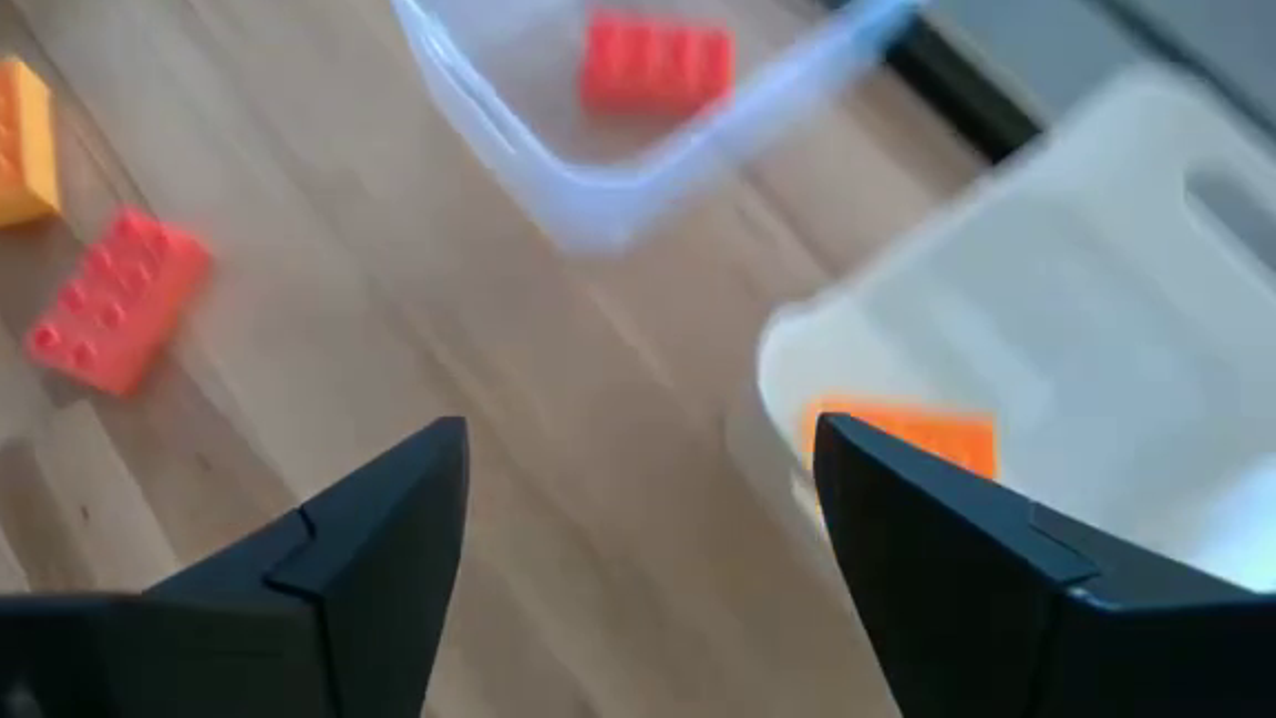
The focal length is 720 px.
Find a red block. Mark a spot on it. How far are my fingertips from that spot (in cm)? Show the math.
Where the fingertips would meet: at (651, 442), depth ≈ 10.9 cm
Red block: at (96, 337), depth ≈ 26.4 cm
Ahead = object depth - fingertip depth = 26.4 - 10.9 = 15.5 cm
Right of the fingertips ≈ -19.0 cm
Down from the fingertips ≈ -1.2 cm
Straight-line distance = √(ahead² + right² + down²) = √(15.5² + (-19.0)² + (-1.2)²) = 24.5 cm
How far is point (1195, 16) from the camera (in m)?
0.387
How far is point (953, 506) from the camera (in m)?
0.073
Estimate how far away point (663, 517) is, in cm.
27.3
